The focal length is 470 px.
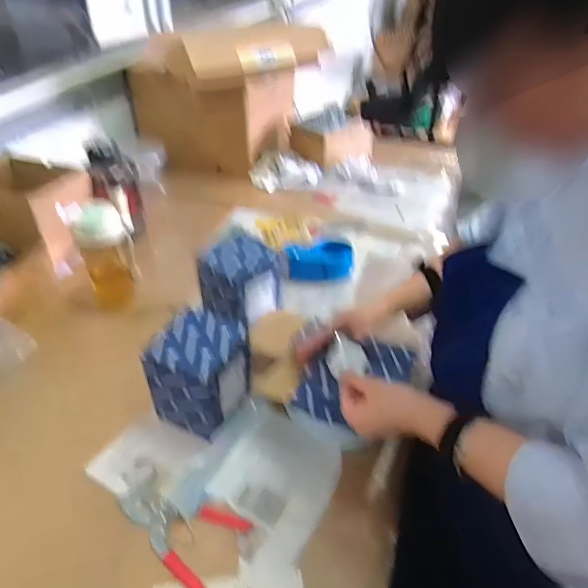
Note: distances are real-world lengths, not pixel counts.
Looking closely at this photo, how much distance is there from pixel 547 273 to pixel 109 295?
0.726 meters

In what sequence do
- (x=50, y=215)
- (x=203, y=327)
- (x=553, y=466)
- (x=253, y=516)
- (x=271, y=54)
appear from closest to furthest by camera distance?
(x=553, y=466) → (x=253, y=516) → (x=203, y=327) → (x=50, y=215) → (x=271, y=54)

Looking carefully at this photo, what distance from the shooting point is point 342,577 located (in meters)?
0.526

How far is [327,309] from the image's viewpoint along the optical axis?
0.872 metres

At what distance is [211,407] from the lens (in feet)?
2.015

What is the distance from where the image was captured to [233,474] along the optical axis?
0.615 m

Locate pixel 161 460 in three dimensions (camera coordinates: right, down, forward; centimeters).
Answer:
(-17.8, 22.3, 63.3)

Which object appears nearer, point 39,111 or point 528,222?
point 528,222

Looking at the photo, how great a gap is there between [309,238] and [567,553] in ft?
2.619

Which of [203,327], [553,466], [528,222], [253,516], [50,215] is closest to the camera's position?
[553,466]

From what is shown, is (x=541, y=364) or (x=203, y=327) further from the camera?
(x=203, y=327)

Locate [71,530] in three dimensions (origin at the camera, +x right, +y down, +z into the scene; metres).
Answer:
(-0.264, 0.281, 0.560)

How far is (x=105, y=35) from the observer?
117.8 cm

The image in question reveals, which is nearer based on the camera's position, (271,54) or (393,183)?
(271,54)

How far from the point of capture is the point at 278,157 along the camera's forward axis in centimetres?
129.9

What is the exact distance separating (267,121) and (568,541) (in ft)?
4.000

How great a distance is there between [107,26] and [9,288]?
2.475 feet

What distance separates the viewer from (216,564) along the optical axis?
21.05 inches

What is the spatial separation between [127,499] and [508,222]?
57.0 centimetres

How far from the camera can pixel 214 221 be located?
1217 mm

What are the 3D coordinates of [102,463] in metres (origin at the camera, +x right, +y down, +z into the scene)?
(-0.256, 0.227, 0.632)

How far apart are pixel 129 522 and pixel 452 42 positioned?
2.000 ft

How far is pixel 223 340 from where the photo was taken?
0.626m
